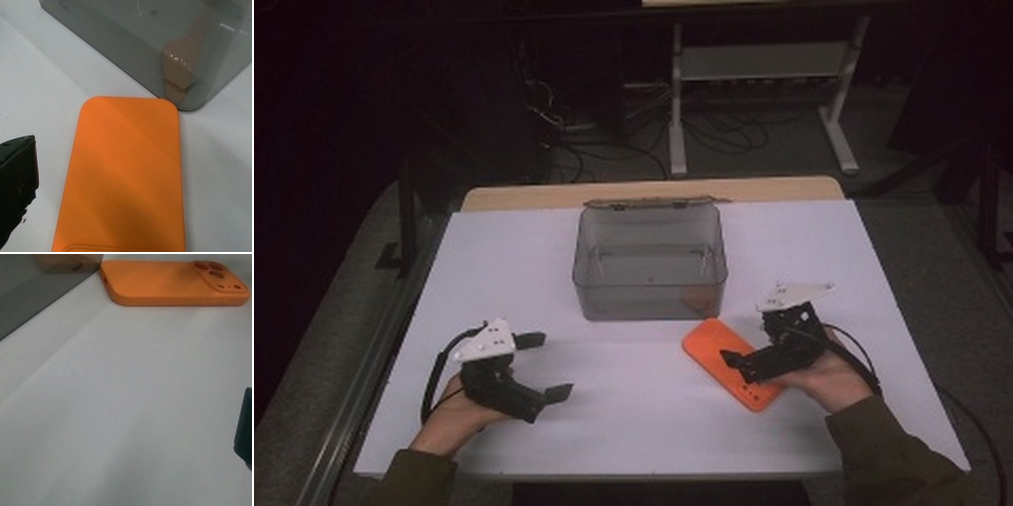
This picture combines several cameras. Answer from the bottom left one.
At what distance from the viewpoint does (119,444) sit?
6.80 inches

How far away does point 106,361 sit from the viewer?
0.714ft

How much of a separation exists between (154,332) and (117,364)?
0.191 ft

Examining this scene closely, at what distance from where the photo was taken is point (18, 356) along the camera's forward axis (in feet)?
0.65

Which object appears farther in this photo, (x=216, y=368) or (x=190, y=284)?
(x=190, y=284)

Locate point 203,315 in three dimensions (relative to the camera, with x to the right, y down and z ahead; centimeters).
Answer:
(7.4, -6.4, 29.5)

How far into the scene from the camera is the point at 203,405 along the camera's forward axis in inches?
8.34

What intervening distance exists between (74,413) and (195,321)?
16.3 centimetres

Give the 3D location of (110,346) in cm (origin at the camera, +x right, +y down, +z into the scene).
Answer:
(-1.3, -2.7, 23.1)

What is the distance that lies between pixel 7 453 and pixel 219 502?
0.12m

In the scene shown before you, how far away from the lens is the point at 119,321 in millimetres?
256

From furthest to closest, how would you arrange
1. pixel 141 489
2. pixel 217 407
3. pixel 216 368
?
pixel 216 368, pixel 217 407, pixel 141 489

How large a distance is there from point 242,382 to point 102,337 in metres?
0.12

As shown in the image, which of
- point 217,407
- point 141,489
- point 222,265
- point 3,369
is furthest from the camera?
point 222,265

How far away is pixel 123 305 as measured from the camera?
0.27m

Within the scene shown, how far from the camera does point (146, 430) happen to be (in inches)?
7.28

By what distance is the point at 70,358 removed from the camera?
0.692 ft

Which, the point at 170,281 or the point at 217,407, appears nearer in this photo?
the point at 217,407

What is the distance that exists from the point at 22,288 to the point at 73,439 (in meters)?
0.12

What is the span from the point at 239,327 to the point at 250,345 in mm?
27

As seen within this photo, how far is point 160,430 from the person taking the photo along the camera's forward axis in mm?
188

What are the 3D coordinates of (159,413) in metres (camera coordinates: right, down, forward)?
(0.022, 0.023, 0.197)
